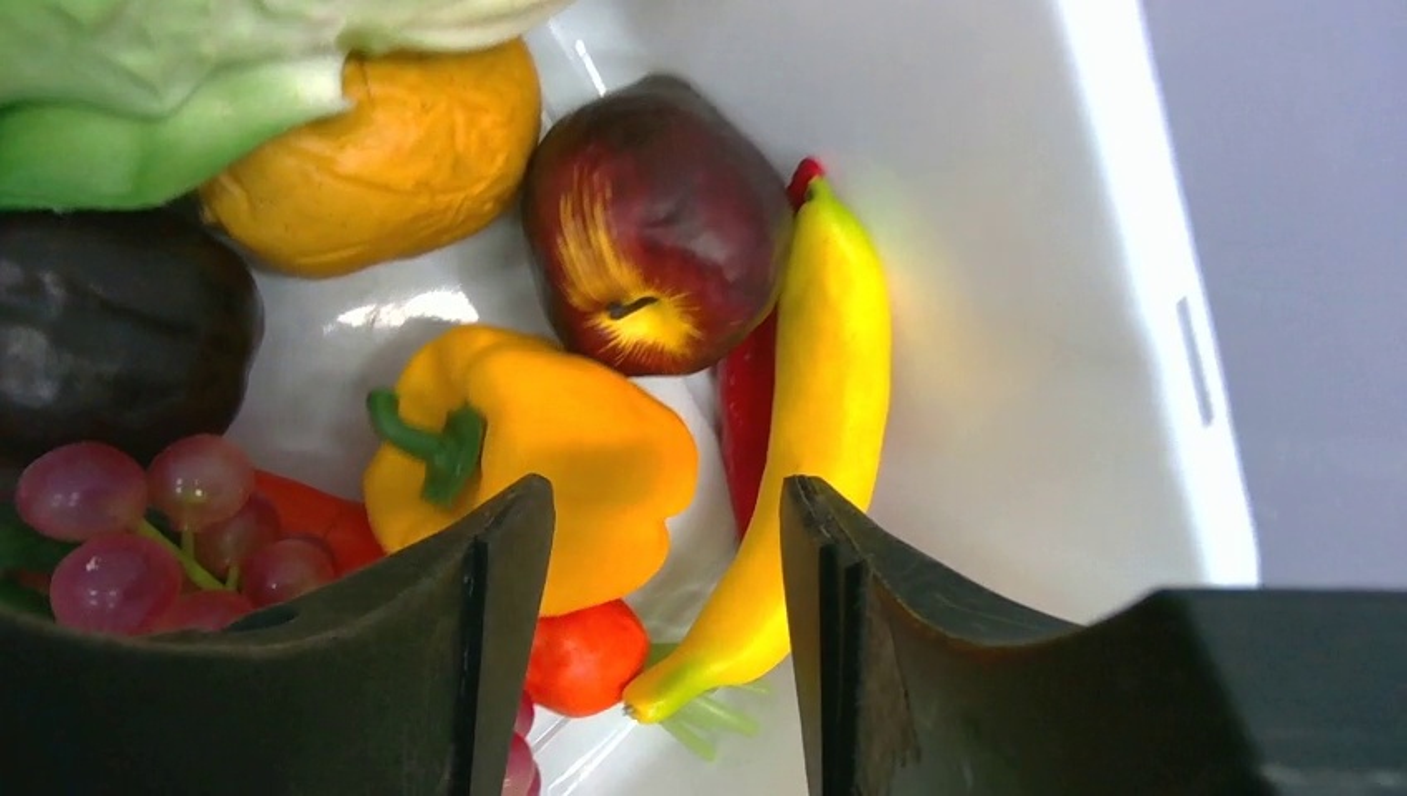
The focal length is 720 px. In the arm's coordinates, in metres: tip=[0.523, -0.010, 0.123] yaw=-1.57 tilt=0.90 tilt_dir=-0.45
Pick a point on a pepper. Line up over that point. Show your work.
Pepper: pixel (535, 410)
Going straight down, the gripper lands at: (597, 461)
Error right in the picture ≈ -0.015 m
Error up in the picture ≈ 0.013 m
Picture right, in the arm's axes = (cos(yaw), sin(yaw)) = (cos(-1.57), sin(-1.57)) = (0.001, -1.000)
Picture up, in the arm's axes = (-sin(yaw), cos(yaw)) = (1.000, 0.001)
Move = error right × picture right + error up × picture up = -0.015 × (0.001, -1.000) + 0.013 × (1.000, 0.001) = (0.013, 0.015) m
New position = tip + move = (0.523, -0.010) + (0.013, 0.015) = (0.536, 0.005) m
Distance to move = √(0.013² + 0.015²) = 0.01985 m
Lined up before moving (within 0.02 m)? 0.01985 < 0.02, so yes
